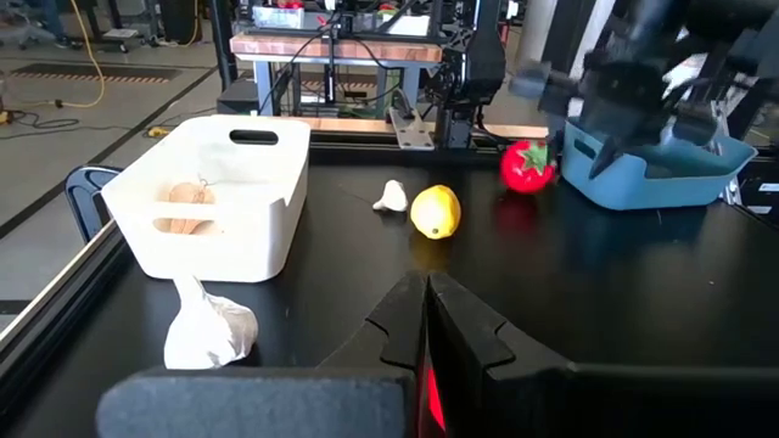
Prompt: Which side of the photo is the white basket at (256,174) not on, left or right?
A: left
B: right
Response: B: right

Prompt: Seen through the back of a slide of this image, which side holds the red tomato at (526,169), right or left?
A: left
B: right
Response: A: left

